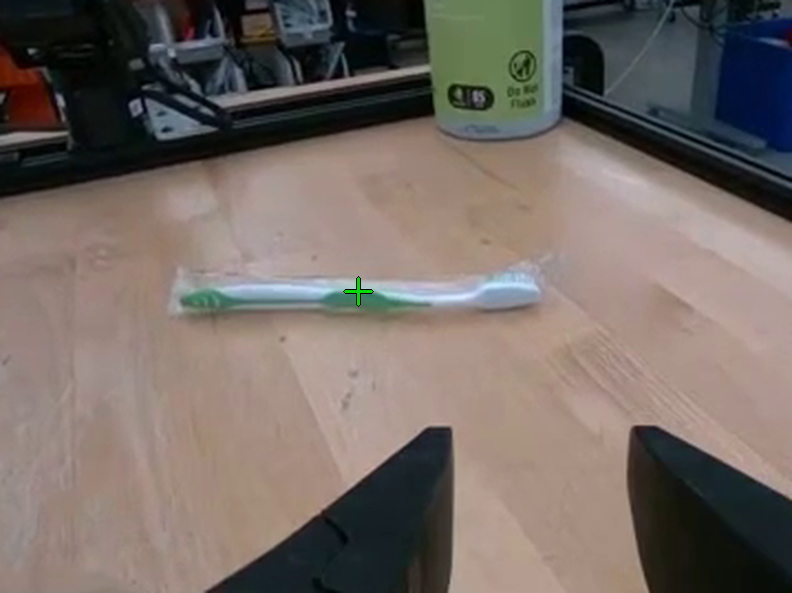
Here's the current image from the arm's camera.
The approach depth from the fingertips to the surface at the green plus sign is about 254 mm.
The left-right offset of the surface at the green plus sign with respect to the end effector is 68 mm left.
